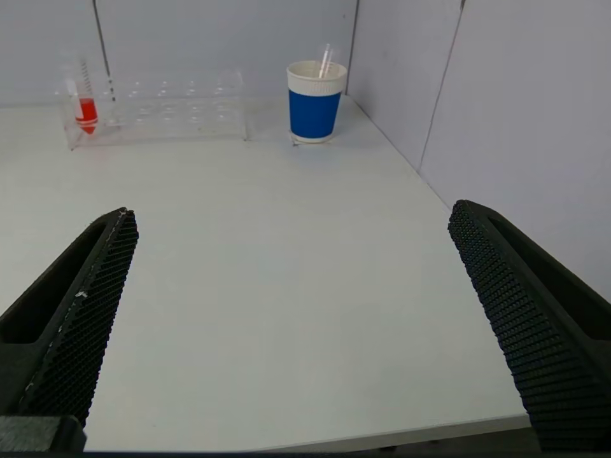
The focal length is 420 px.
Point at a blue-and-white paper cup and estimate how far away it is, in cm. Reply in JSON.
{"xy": [316, 91], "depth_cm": 50.8}
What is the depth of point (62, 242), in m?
0.389
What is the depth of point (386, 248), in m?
0.386
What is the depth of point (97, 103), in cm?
54.0
